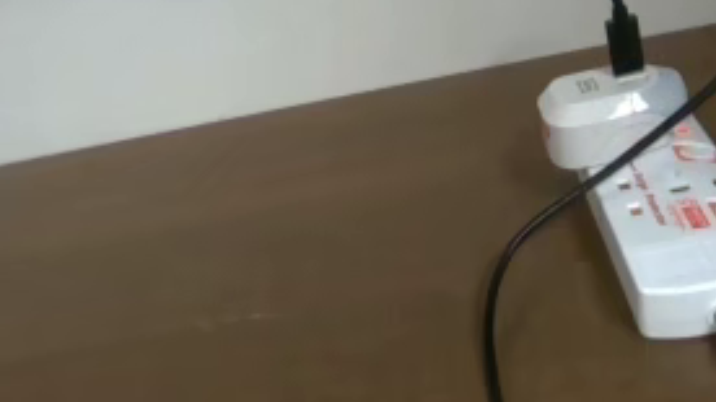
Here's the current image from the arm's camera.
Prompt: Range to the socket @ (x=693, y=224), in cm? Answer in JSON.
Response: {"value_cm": 36.3}

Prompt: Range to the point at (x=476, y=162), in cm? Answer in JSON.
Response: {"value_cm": 50.2}

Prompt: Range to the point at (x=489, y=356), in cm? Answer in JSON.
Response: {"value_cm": 35.7}

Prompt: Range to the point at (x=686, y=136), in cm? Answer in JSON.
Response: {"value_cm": 42.5}

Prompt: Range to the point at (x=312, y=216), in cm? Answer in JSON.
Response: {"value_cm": 49.0}

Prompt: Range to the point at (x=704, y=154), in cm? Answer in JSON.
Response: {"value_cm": 41.0}

